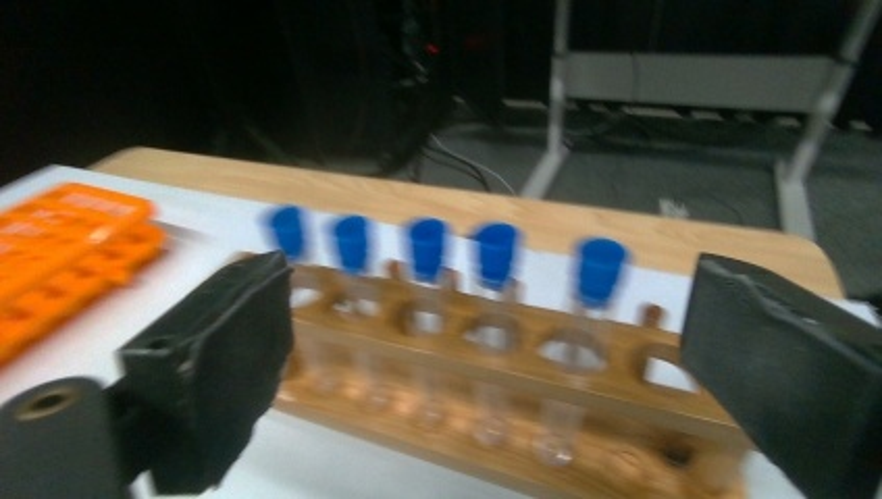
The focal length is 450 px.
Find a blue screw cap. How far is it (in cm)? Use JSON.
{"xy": [498, 235], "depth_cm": 15.0}
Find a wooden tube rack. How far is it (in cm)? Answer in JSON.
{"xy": [662, 445], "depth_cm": 20.2}
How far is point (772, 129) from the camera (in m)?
1.745
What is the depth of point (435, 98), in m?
2.016
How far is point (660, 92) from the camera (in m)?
1.463
